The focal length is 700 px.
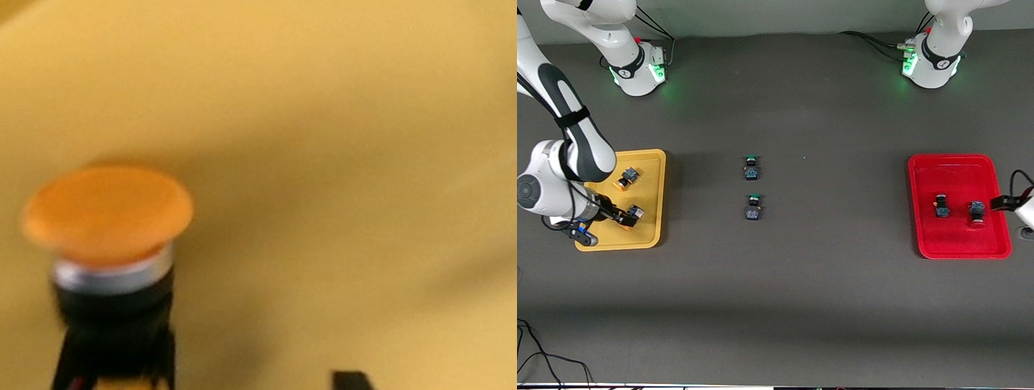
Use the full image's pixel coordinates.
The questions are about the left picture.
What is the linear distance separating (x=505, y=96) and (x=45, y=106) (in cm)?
11.5

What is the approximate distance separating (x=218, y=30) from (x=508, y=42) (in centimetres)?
7.1

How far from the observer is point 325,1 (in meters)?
0.169

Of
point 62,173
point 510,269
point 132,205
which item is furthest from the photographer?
point 510,269

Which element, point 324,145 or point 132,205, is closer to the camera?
point 132,205

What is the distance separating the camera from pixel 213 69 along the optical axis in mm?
172

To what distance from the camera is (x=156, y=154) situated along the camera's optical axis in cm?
17.9

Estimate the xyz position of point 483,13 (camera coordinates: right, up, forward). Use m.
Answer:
(0.054, 0.044, 0.174)

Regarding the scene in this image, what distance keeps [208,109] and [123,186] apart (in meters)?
0.030

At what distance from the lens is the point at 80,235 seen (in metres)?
0.147

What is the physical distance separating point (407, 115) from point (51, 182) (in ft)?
0.304

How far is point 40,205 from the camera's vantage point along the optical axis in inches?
6.12

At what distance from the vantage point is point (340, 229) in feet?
0.633

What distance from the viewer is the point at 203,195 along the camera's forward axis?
0.185 m

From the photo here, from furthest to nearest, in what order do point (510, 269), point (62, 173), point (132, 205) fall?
point (510, 269) → point (62, 173) → point (132, 205)

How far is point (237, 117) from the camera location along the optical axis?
177mm

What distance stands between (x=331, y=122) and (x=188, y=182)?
0.130 ft

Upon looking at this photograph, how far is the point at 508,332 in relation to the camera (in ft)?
0.692

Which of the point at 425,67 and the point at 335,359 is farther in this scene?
the point at 335,359

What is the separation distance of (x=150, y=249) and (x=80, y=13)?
60mm

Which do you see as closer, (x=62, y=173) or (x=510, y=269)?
(x=62, y=173)

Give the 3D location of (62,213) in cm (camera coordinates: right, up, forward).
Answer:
(-4.3, -0.4, 15.2)

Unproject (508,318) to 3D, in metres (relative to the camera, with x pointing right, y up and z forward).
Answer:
(0.069, -0.034, 0.209)
